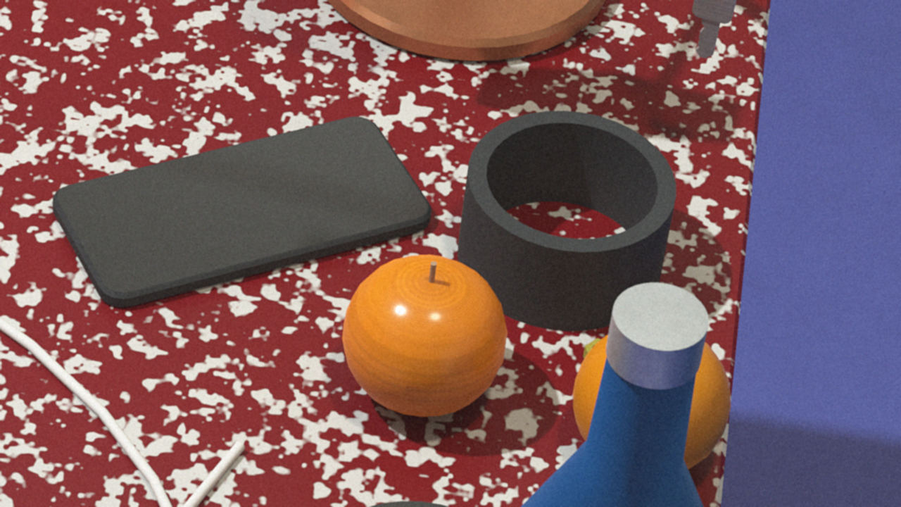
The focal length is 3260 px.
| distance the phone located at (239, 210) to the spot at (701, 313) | 0.5m |
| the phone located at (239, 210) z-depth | 1.5m |
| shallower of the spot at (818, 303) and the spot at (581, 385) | the spot at (581, 385) |
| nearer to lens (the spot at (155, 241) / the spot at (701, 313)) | the spot at (701, 313) |
